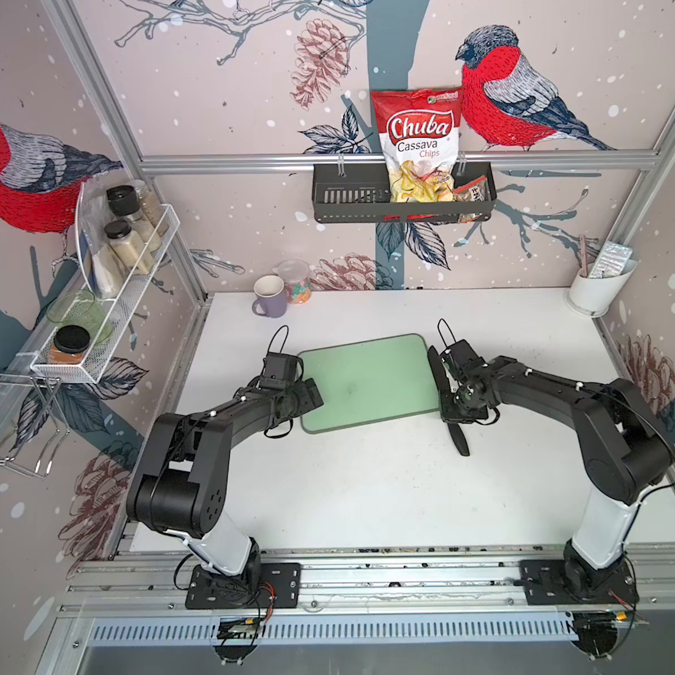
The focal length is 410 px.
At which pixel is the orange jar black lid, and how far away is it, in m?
(70, 343), 0.605 m
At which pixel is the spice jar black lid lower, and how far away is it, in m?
(123, 240), 0.765 m
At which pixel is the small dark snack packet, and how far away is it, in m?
(477, 190), 0.870 m
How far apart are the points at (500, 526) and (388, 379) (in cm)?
40.0
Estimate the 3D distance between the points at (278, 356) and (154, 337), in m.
0.461
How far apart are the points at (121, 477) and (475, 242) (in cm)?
106.0
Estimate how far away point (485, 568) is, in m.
0.777
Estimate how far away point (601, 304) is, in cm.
113.5
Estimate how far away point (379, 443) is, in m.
0.928
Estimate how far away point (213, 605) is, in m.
0.723
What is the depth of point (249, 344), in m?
1.108
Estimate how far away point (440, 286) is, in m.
1.256
